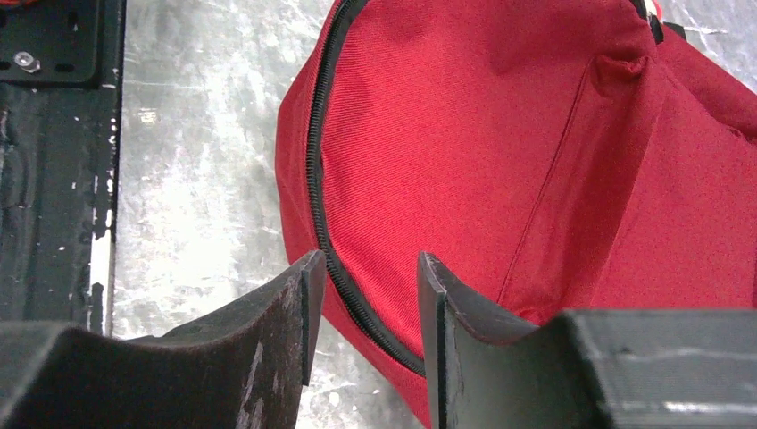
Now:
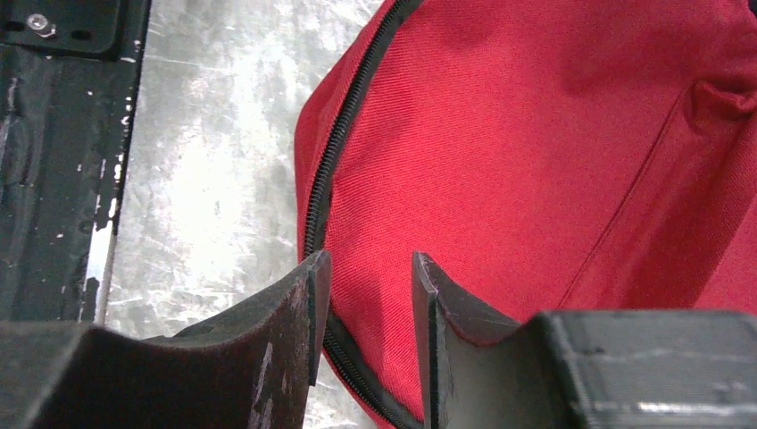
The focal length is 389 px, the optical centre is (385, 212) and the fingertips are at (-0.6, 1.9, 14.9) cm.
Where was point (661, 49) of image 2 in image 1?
[563, 30]
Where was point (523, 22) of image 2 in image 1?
[450, 15]
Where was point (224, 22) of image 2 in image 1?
[193, 46]
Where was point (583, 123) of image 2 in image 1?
[511, 98]
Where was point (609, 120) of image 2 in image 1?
[532, 92]
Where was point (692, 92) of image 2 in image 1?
[595, 64]
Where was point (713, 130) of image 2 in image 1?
[615, 92]
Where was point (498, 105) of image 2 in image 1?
[439, 89]
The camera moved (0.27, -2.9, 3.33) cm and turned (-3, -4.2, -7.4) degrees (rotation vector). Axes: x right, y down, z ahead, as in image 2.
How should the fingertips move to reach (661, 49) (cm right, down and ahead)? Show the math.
Match in image 1: (563, 30)
Lens distortion: small
With the camera's turn undone = (563, 30) rotated by (3, 4.2, 7.4) degrees = (629, 25)
Parallax in x = 629 - 661 = -32 px
Pixels from centre = 629 - 385 = 244 px
Depth = (focal length * move right - pixels from centre * move ahead) / parallax = (389 * 0.27 - 244 * 3.33) / (-32) = (105.03 - 812.52) / (-32) = -707.49 / (-32) = 22.1 cm
Right of the camera: about 15.9 cm
Down from the camera: about -9.4 cm
From the fingertips = (right, down, depth) - fingertips = (15.9, -9.4, 22.1) - (-0.6, 1.9, 14.9) = (16.5, -11.3, 7.2) cm
If I closed now, would that point be between the fingertips? no
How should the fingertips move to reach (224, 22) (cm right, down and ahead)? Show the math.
Match in image 1: (193, 46)
Lens distortion: small
With the camera's turn undone = (193, 46) rotated by (3, 4.2, 7.4) degrees = (247, 5)
Parallax in x = 247 - 224 = 23 px
Pixels from centre = 247 - 385 = -138 px
Depth = (focal length * move right - pixels from centre * move ahead) / parallax = (389 * 0.27 - (-138) * 3.33) / 23 = (105.03 - (-459.54)) / 23 = 564.57 / 23 = 24.5 cm
Right of the camera = (x - centre x) * depth / focal length = (224 - 385) * 24.5 / 389 = -10.1 cm
Down from the camera = (y - centre y) * depth / focal length = (22 - 212) * 24.5 / 389 = -12.0 cm
From the fingertips = (right, down, depth) - fingertips = (-10.1, -12.0, 24.5) - (-0.6, 1.9, 14.9) = (-9.5, -13.9, 9.6) cm
If I closed now, would that point be between the fingertips? no
